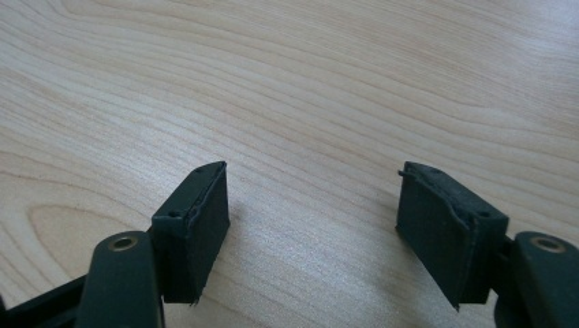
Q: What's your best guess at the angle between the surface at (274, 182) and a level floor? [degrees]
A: 0°
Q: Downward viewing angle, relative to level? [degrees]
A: 60°
